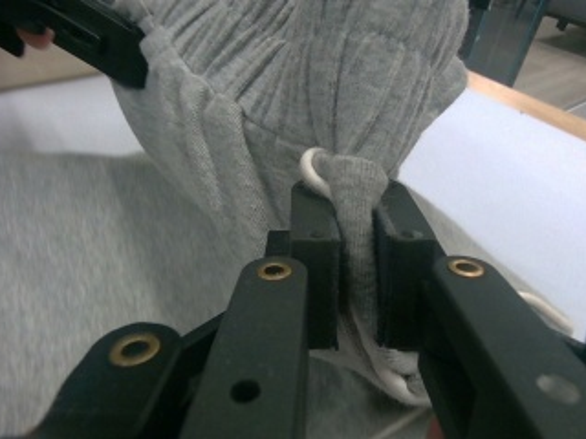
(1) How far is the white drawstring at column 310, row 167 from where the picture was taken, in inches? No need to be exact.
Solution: Somewhere near 4in.
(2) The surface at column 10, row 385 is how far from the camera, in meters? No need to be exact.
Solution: I'd say 0.14m.
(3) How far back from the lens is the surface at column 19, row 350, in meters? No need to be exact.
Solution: Depth: 0.15m.
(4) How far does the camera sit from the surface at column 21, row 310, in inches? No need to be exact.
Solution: It's 6in away.
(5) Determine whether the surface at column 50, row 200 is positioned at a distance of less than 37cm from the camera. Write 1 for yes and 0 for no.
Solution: 1
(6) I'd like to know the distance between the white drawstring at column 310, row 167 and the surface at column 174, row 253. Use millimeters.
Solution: My estimate is 106mm.
